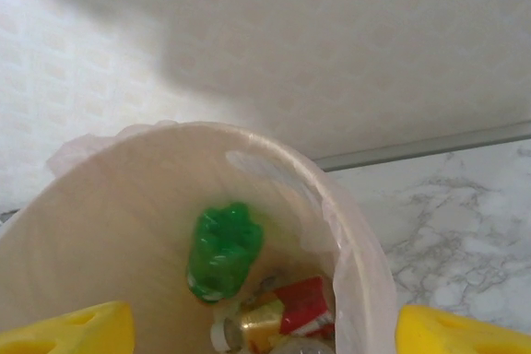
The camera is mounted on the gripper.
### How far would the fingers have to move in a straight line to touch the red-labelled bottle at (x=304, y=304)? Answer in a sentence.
The gap from the gripper tips to the red-labelled bottle at (x=304, y=304) is around 26.5 centimeters.

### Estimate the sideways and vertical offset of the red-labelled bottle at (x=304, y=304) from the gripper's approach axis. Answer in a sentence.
In the end effector's frame, pointing the fingers straight at the red-labelled bottle at (x=304, y=304) calls for a shift of 3.7 centimeters to the right and 17.6 centimeters down.

